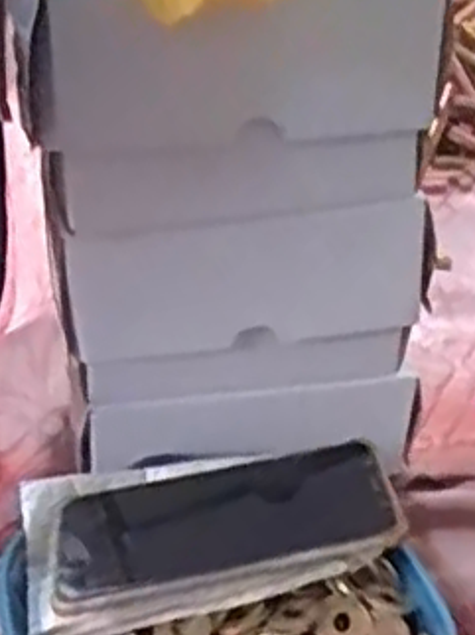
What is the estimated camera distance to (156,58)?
0.44 m

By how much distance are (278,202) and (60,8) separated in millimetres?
130

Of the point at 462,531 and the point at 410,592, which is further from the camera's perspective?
the point at 462,531

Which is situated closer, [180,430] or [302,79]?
[302,79]

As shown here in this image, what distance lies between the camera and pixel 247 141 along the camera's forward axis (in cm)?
48.4

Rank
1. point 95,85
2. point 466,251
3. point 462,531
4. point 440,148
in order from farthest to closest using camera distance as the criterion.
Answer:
point 440,148 → point 466,251 → point 462,531 → point 95,85

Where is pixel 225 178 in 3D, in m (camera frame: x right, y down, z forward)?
(-0.005, -0.061, 0.492)

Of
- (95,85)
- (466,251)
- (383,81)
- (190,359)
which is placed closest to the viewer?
(95,85)

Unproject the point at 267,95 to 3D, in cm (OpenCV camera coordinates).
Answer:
(1.3, -9.5, 47.6)

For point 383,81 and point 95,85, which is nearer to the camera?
point 95,85

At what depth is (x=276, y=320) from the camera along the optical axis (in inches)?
21.78

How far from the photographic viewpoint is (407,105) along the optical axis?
50.9 centimetres

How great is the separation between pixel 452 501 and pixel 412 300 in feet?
0.50

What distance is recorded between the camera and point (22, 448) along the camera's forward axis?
26.27 inches

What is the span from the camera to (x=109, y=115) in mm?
457

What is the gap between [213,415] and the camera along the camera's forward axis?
58.2 cm

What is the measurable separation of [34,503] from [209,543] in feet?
0.36

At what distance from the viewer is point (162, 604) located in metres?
0.49

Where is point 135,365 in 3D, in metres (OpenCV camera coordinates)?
(-0.050, 0.024, 0.554)

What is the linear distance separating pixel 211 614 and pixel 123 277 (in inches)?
6.17

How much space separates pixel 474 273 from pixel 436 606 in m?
0.44

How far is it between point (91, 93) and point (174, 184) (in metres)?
0.05

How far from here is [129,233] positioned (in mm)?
496
